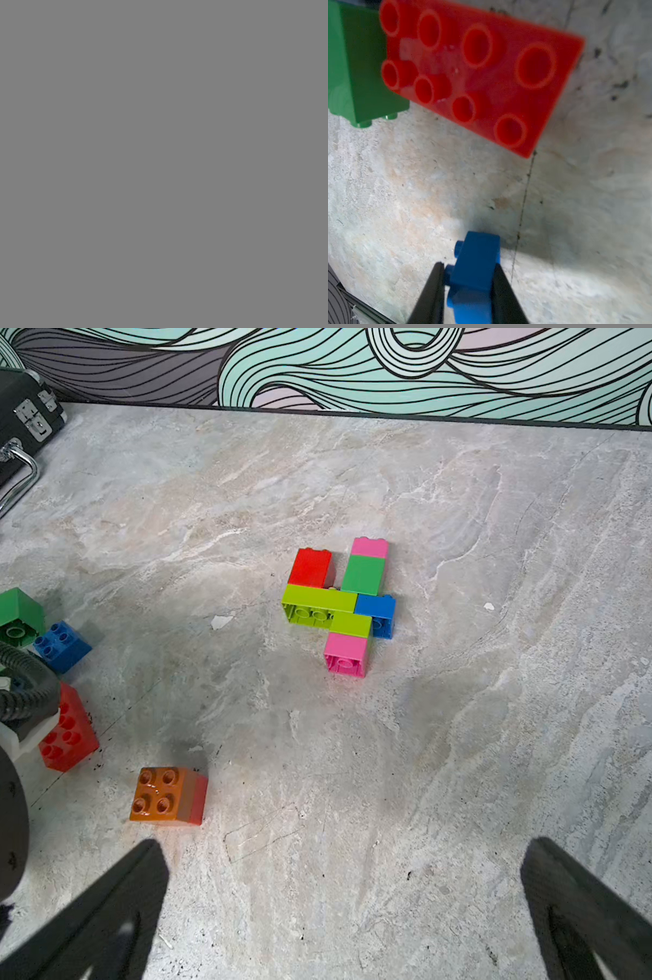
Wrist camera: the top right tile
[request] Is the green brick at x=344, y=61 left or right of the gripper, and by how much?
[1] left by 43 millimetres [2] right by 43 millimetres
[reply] [1] left by 43 millimetres
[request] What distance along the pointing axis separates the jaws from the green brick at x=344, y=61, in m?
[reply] 0.010 metres
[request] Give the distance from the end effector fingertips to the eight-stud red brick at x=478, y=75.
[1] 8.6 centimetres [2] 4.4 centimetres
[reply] [1] 8.6 centimetres
